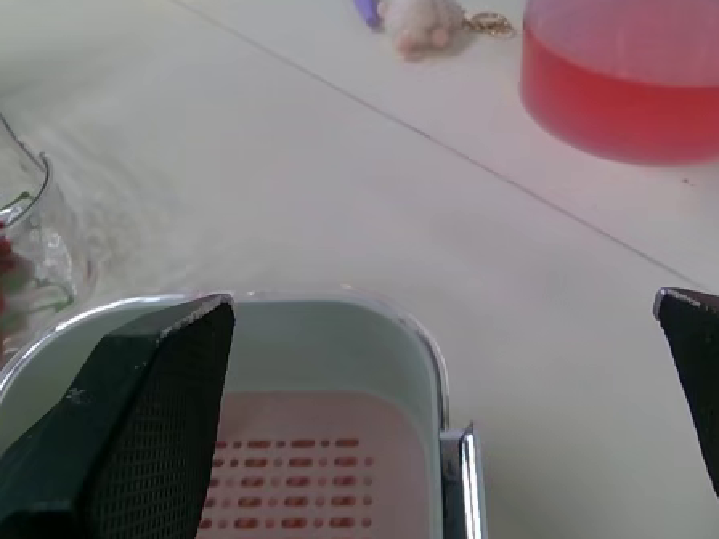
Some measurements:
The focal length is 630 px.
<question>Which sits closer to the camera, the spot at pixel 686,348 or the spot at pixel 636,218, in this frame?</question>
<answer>spot at pixel 686,348</answer>
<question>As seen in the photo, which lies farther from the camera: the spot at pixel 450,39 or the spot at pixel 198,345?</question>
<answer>spot at pixel 450,39</answer>
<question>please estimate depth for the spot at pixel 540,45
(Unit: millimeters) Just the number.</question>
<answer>354</answer>
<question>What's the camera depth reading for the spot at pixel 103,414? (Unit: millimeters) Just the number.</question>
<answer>63</answer>
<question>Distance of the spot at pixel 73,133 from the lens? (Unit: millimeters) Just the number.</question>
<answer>433</answer>
